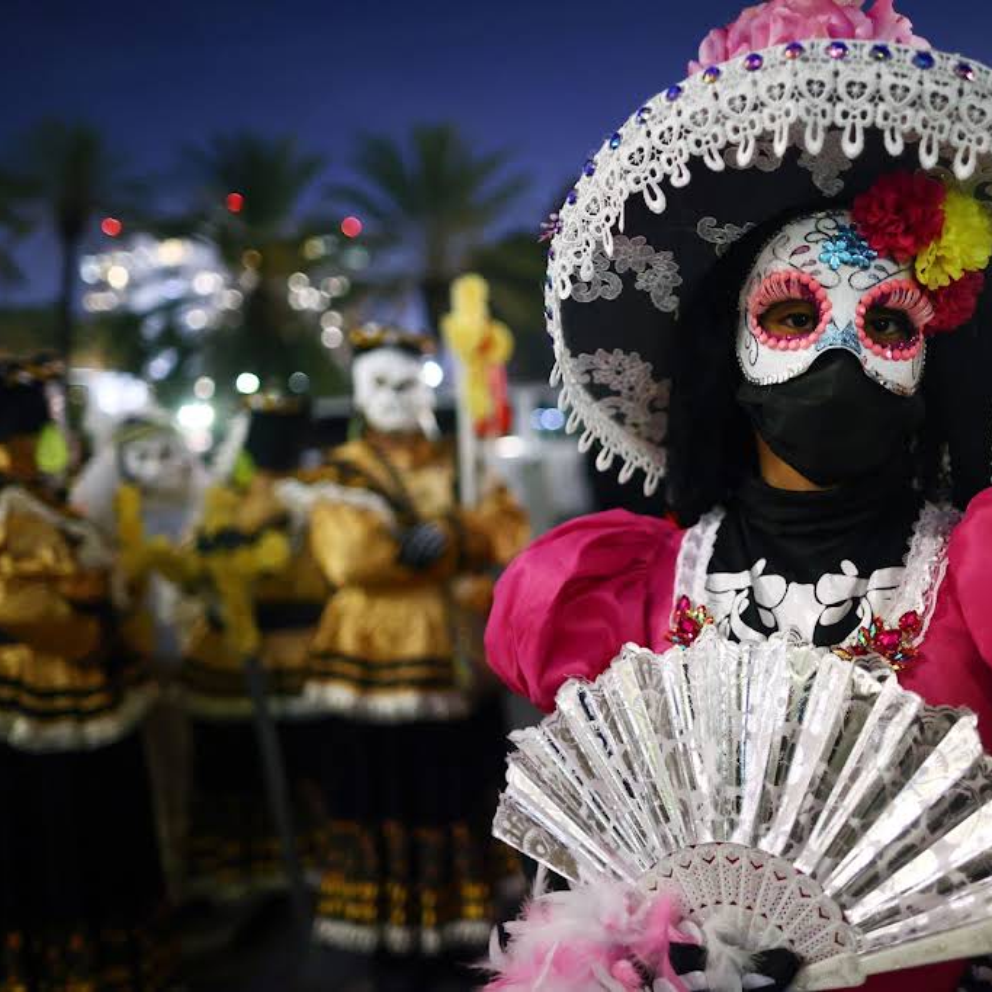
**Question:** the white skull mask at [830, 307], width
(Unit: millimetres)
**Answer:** 162

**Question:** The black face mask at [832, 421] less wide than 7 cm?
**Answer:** No.

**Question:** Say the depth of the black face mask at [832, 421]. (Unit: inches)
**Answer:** 40.4

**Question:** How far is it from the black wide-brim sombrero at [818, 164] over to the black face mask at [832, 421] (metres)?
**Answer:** 0.234

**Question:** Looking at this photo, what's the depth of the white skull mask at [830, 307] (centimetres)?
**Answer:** 104.2

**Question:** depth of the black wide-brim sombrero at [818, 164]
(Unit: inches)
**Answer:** 42.0

